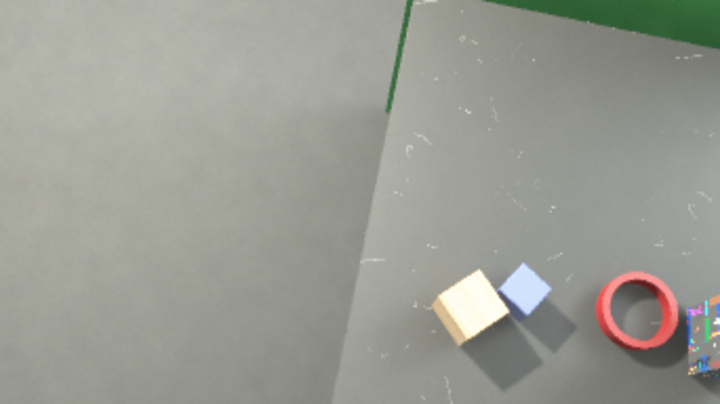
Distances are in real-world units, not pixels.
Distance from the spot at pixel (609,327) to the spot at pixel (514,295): 0.13 metres
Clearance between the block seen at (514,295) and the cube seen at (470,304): 0.01 metres
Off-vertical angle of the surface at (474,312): 90 deg
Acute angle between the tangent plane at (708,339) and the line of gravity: 0 deg
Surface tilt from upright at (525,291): 89 deg
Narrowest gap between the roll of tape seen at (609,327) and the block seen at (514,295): 0.07 metres
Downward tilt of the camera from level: 71 deg
